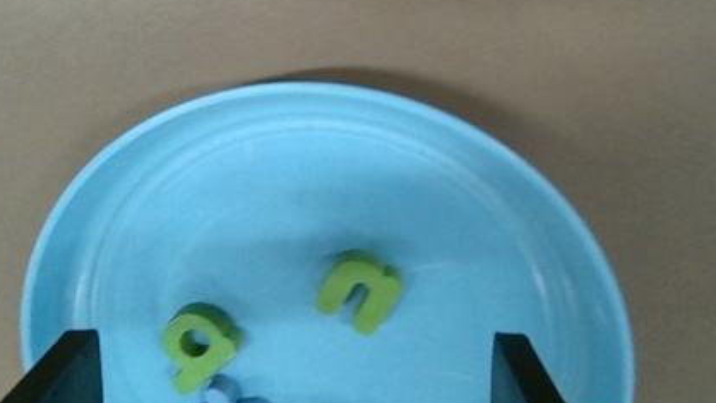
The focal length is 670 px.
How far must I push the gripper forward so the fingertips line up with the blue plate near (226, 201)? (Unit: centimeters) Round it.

roughly 6 cm

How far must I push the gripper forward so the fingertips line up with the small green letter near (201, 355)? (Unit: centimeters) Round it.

roughly 7 cm

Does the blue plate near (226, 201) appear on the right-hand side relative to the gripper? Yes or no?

no

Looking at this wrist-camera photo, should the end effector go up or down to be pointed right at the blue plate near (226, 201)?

up

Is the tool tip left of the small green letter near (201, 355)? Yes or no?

no

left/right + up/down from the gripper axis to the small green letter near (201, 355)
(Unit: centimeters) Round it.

left 4 cm; down 3 cm

